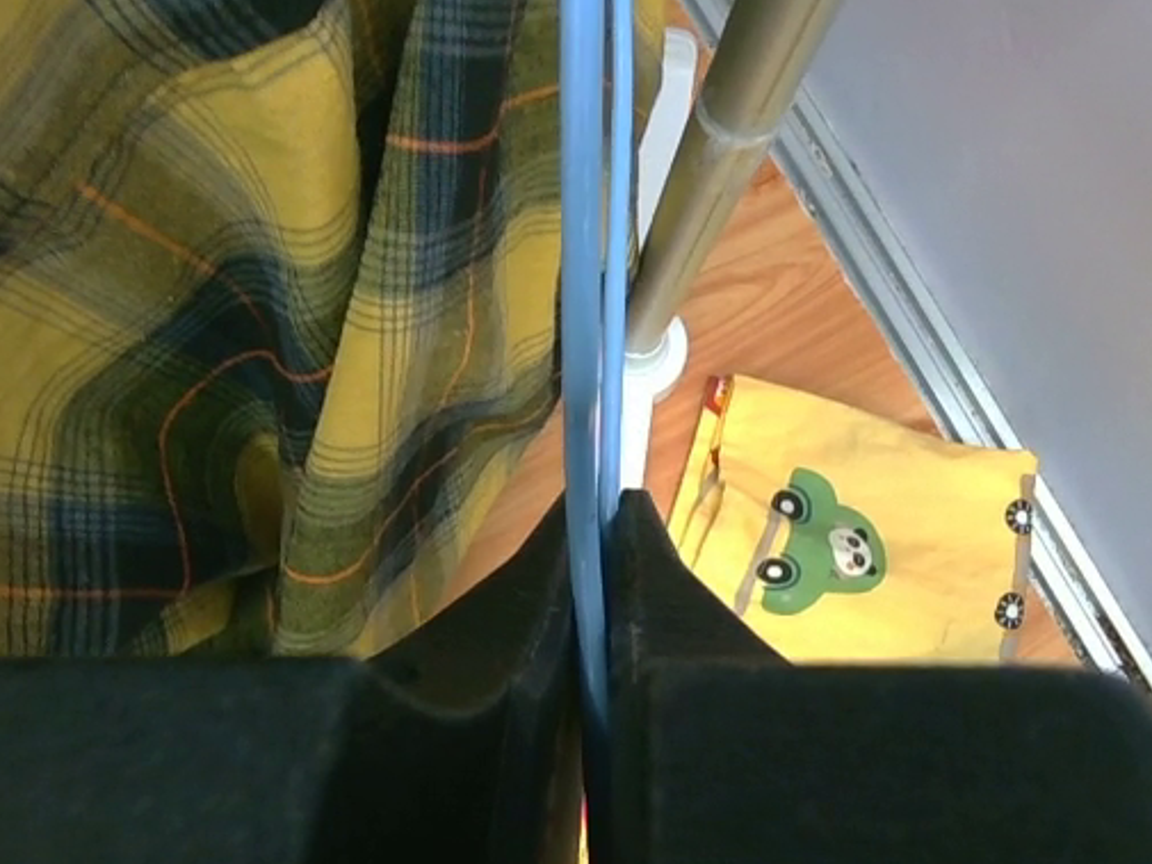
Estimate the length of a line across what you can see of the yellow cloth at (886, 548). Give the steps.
True span ~ 18.2 cm
Edges: (677, 493), (1025, 586)
Apparent span = sqrt((1025 - 677)**2 + (586 - 493)**2) = 360 px
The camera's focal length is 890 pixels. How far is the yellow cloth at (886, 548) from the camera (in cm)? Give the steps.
Depth = focal length * true span / apparent span = 890 * 18.2 / 360 = 45.0 cm
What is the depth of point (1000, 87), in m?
0.414
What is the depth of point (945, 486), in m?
0.457
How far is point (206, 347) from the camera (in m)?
0.253
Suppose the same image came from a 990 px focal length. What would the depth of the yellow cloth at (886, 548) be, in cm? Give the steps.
Depth = focal length * true span / apparent span = 990 * 18.2 / 360 = 50.0 cm
